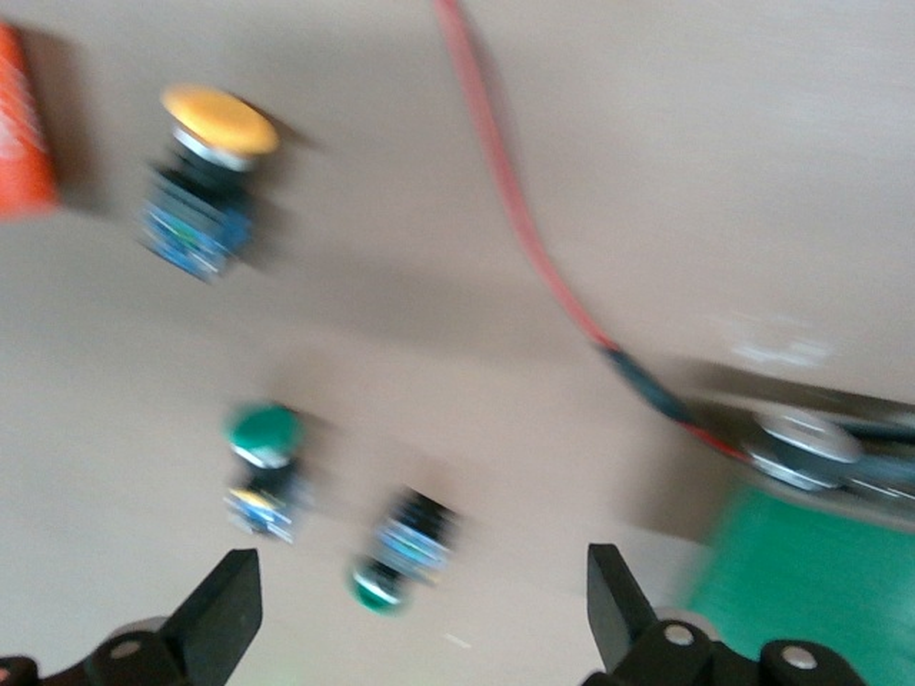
The arm sets a ruler down so it separates the yellow button at (218, 117) from the orange cylinder at (26, 175). Which side of the ruler is the yellow button at (218, 117) on in the image, right or left?
Answer:
right
If a tag for the gripper must sit beside it facing the yellow button at (218, 117), should it go on the gripper's left or right side?
Answer:
left
Should an alarm that triggers when the orange cylinder at (26, 175) is left of the gripper in the camera view stay silent?
Answer:
no
